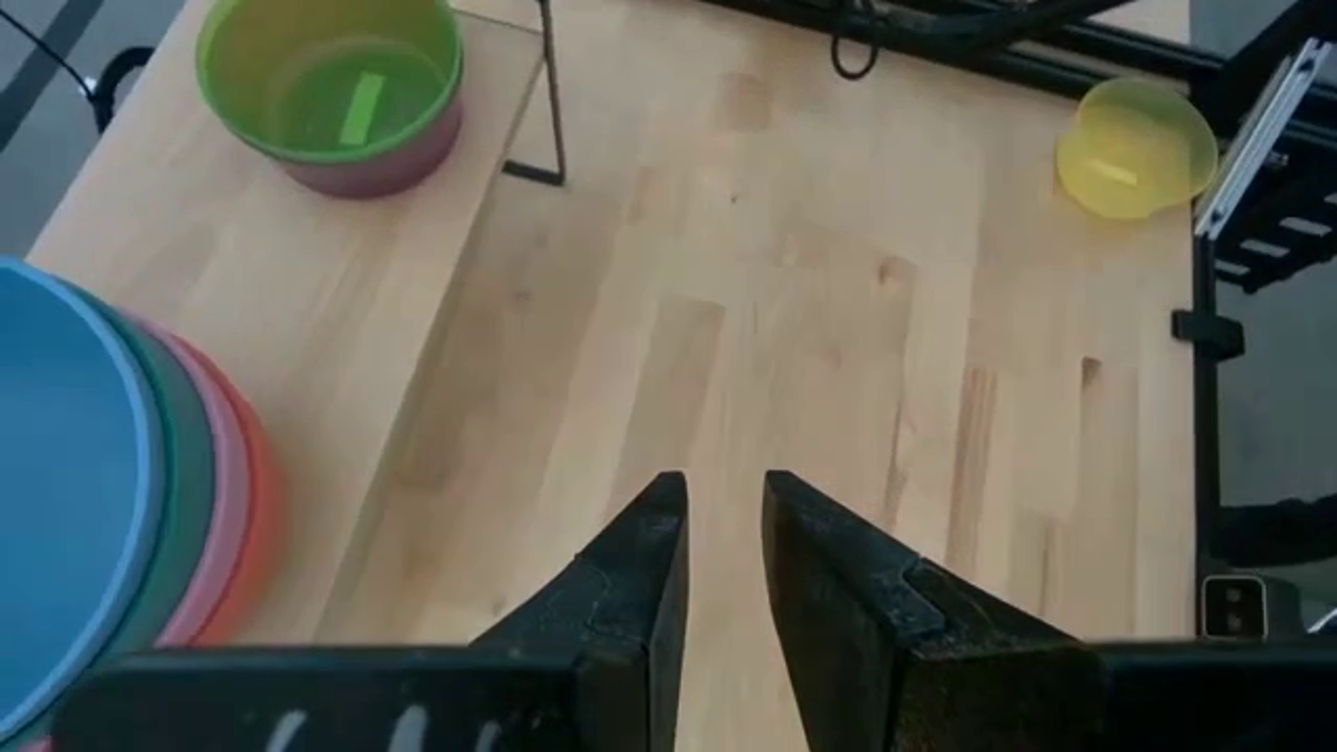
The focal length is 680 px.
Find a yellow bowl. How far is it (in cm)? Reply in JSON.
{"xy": [1135, 155], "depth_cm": 56.9}
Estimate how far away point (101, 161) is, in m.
0.339
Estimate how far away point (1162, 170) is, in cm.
56.4
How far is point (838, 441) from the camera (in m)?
0.486
